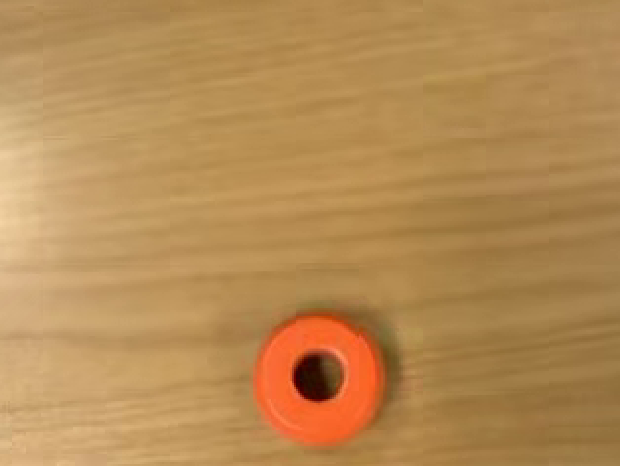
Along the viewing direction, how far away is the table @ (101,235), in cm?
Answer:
Close to 28.0 centimetres.
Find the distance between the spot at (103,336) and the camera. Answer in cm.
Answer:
Its depth is about 27.1 centimetres.
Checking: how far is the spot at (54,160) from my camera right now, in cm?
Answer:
It's 28.7 centimetres away.
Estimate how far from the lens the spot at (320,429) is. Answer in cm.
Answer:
Depth: 24.2 centimetres.
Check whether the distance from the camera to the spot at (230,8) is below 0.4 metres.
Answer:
Yes
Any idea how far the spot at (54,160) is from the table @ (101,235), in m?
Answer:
They're about 0.036 metres apart.
